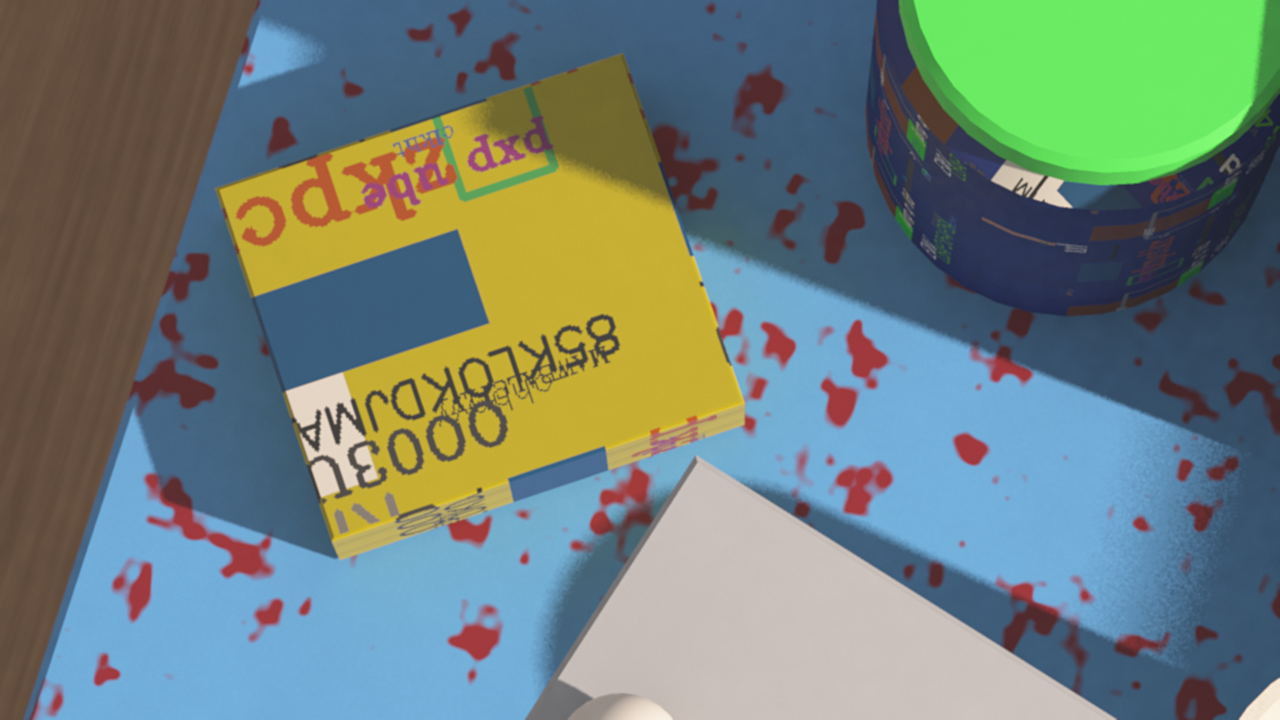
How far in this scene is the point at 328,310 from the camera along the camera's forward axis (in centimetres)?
116.1

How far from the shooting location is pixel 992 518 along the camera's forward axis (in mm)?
1178

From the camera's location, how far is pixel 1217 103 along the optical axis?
1.06 metres

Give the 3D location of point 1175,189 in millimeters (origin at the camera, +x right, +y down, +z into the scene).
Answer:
(101, -32, 1075)

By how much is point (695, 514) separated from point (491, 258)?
0.28 metres

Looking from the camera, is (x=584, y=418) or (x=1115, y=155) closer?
(x=1115, y=155)

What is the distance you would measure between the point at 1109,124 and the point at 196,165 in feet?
2.64

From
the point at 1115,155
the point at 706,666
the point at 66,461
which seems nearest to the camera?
the point at 706,666

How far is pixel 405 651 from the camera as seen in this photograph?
1.18m

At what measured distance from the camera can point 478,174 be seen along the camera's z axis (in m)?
1.17

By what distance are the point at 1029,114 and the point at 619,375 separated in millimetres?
134

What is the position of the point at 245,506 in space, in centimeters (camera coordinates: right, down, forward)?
(-8.2, 3.0, 118.1)

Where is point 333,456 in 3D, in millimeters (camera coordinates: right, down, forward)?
(-62, 20, 1155)

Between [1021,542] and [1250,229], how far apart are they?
82mm

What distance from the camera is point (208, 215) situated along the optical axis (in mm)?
1192

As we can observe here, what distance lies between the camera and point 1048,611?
1.17 metres

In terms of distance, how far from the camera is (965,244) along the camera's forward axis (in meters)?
1.14

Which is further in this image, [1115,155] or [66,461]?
[66,461]

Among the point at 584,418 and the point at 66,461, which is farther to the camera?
the point at 66,461

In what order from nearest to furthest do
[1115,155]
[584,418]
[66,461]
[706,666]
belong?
[706,666], [1115,155], [584,418], [66,461]

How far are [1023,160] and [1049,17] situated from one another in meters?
0.03

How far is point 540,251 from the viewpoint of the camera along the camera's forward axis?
1162 millimetres

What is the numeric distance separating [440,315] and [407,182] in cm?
2.9
